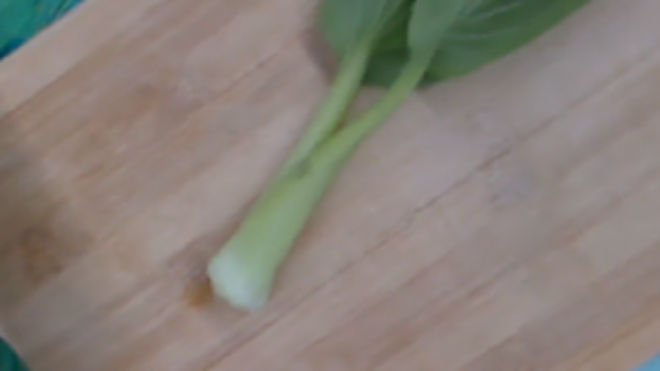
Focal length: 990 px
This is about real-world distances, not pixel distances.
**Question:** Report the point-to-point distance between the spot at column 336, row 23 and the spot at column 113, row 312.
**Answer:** about 13.7 cm

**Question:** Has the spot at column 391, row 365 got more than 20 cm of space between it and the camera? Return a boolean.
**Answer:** true

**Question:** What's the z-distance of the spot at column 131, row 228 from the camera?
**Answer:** about 37.5 cm

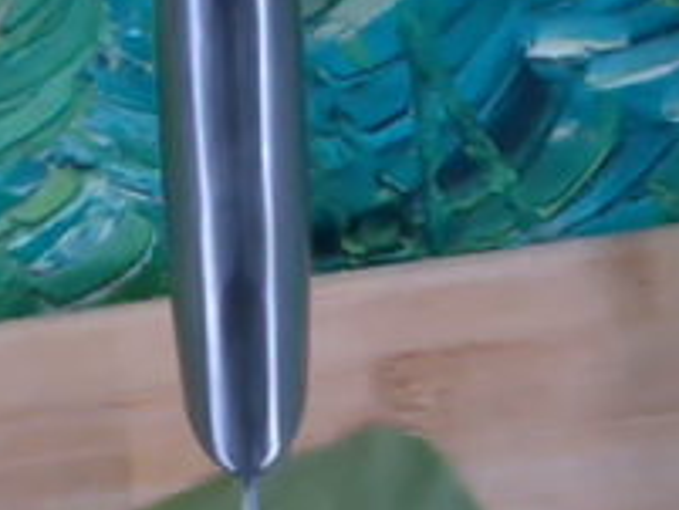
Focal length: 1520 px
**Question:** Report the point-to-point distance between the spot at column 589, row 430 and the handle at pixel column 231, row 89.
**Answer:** about 13.0 cm

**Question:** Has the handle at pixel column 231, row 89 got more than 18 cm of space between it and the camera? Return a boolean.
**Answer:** false

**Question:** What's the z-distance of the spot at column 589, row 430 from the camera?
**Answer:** about 23.7 cm

